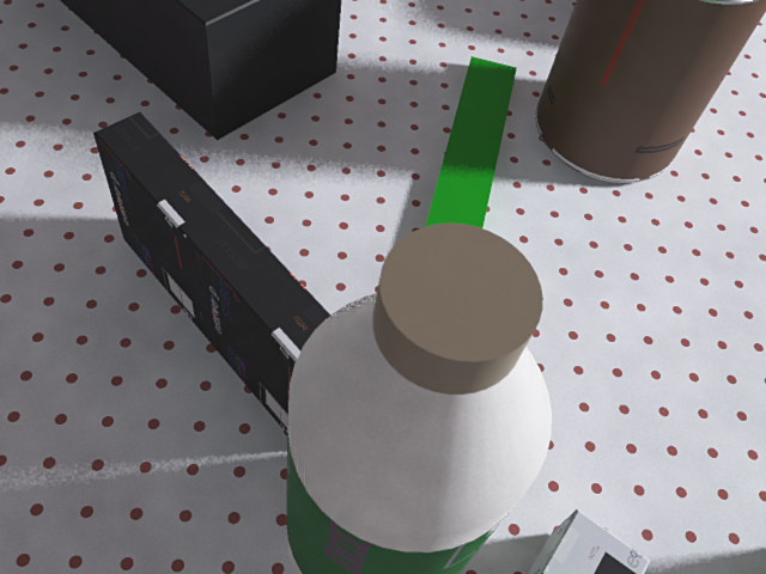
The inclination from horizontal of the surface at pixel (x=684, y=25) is 90 degrees.
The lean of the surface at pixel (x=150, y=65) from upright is 0 degrees.
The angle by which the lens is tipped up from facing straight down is 34 degrees.
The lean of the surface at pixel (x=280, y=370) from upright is 0 degrees.
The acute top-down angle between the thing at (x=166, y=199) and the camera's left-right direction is 48 degrees.
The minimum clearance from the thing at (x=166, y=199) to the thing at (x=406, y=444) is 9 mm.
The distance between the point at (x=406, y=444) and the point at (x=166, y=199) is 144 mm.
